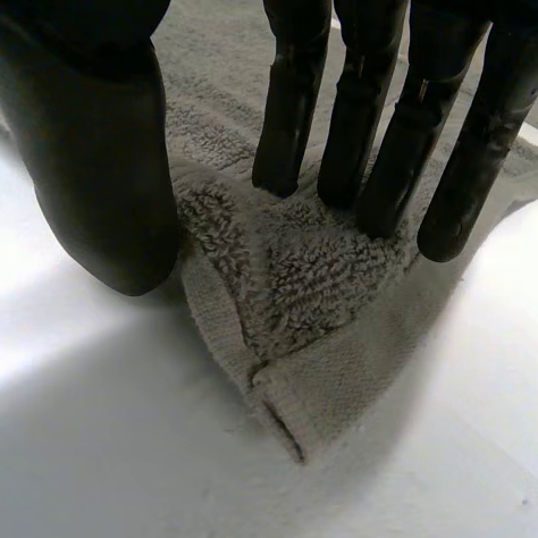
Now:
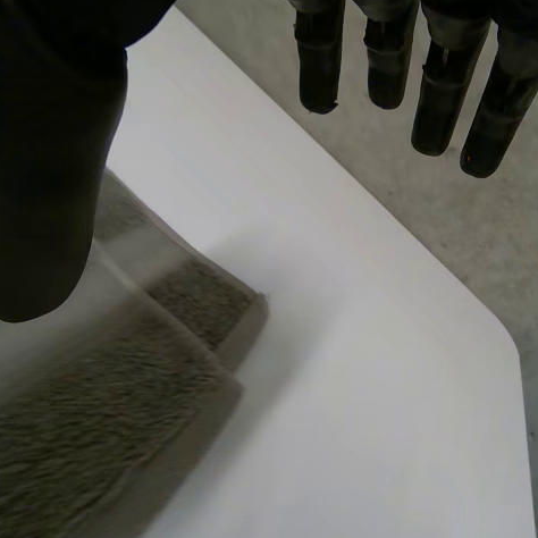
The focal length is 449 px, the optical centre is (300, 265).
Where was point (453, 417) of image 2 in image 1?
out of view
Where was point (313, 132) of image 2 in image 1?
out of view
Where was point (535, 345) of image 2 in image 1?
out of view
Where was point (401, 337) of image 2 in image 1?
out of view
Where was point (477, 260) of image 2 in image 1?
out of view
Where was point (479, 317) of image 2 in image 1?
out of view
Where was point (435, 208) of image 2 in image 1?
out of view
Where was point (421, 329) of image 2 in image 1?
out of view
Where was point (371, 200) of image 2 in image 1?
out of view
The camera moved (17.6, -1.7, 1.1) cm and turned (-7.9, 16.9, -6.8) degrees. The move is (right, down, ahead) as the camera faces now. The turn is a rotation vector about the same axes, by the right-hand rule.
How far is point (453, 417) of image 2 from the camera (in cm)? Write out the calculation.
Match in image 1: out of view, so can't triangulate
Depth ≈ 36.7 cm
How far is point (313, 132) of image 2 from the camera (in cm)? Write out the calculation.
Match in image 1: out of view, so can't triangulate
Depth ≈ 58.3 cm
